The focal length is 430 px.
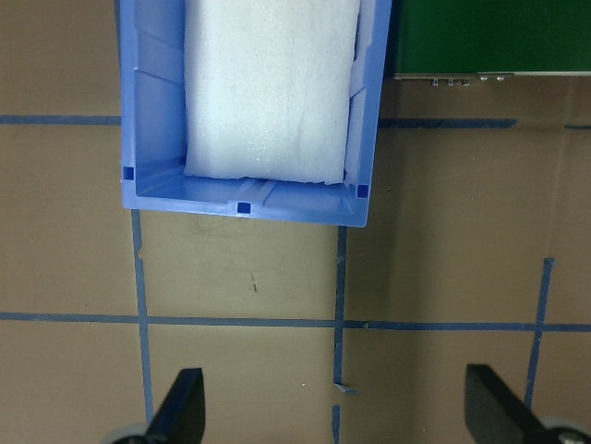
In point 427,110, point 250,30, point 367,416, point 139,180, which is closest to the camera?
point 139,180

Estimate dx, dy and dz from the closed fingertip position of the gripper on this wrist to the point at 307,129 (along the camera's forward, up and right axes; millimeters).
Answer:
(279, 154, -2)

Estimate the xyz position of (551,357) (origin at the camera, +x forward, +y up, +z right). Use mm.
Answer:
(523, -164, 311)

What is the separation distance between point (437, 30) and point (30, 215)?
1.570 ft

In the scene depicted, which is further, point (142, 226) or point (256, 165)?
point (142, 226)

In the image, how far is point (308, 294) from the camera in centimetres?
51.2

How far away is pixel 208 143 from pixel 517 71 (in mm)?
299

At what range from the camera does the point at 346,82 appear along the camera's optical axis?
0.428 m

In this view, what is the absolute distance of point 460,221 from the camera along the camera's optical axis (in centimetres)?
48.7

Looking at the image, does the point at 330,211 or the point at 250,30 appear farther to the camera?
the point at 250,30

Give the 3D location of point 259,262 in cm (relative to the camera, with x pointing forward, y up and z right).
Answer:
(50.4, -4.5, -4.5)

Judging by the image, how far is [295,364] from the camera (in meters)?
0.533

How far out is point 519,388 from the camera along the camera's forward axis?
0.533 meters

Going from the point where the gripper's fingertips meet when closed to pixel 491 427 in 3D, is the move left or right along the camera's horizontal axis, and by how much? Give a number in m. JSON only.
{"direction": "right", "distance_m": 0.044}

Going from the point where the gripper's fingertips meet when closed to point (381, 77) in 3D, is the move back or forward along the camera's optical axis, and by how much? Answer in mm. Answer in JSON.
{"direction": "forward", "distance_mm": 163}

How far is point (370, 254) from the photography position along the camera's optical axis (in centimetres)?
49.9

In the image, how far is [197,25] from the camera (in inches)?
16.44

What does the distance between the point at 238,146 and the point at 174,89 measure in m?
0.082

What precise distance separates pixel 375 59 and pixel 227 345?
373 mm

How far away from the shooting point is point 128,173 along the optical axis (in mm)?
352

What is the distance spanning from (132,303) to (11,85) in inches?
10.93

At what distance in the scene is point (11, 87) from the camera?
46.6 centimetres

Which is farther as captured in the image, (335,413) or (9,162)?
(335,413)

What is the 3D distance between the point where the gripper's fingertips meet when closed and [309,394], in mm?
414

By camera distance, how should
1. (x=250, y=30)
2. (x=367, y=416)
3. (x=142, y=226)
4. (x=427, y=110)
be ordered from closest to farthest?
(x=250, y=30) < (x=427, y=110) < (x=142, y=226) < (x=367, y=416)

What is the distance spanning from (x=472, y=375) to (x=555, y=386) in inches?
19.55

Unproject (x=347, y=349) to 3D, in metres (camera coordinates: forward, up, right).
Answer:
(0.527, -0.154, 0.061)
